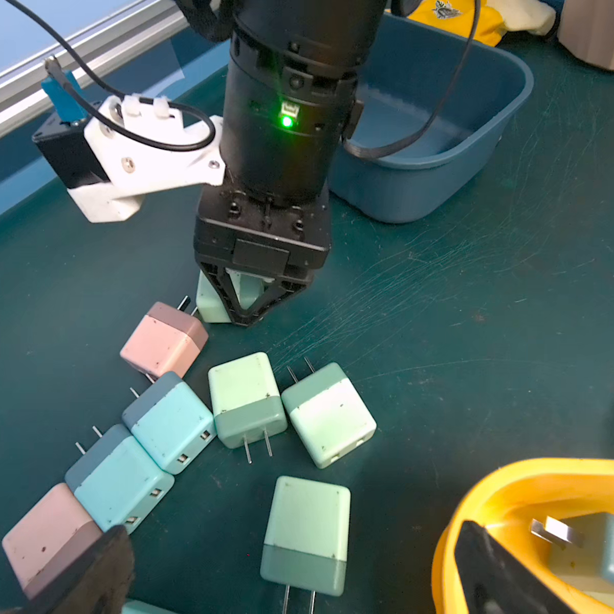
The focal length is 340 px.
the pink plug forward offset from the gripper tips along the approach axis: 131 millimetres
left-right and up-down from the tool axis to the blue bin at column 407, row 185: 81 millimetres to the right and 62 millimetres up
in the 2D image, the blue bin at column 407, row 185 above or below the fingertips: above
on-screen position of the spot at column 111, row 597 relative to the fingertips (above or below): below
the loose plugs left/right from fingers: 27 millimetres to the left
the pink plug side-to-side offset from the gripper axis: 83 millimetres to the left
